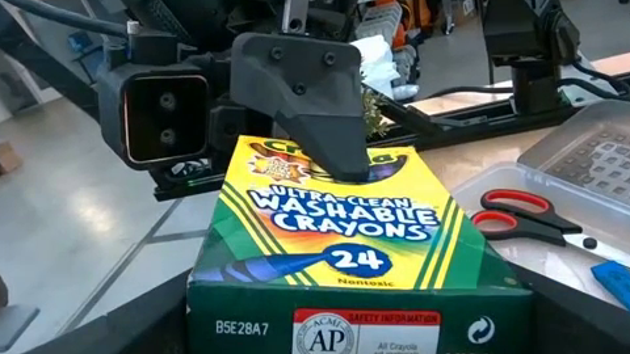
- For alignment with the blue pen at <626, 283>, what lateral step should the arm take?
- 22.4 centimeters right.
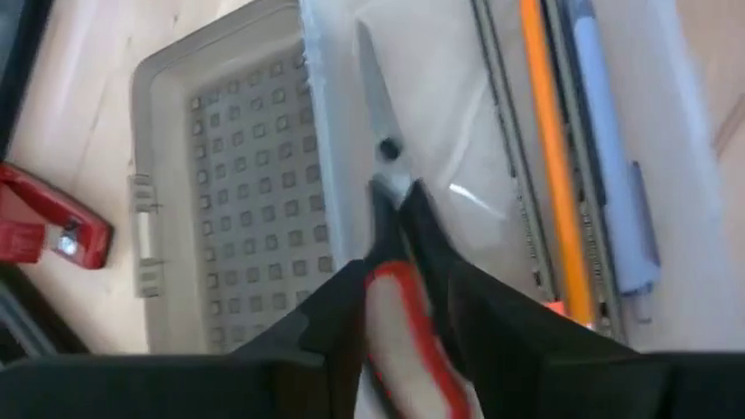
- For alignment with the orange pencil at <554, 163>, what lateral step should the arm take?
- 6.2 centimeters right.
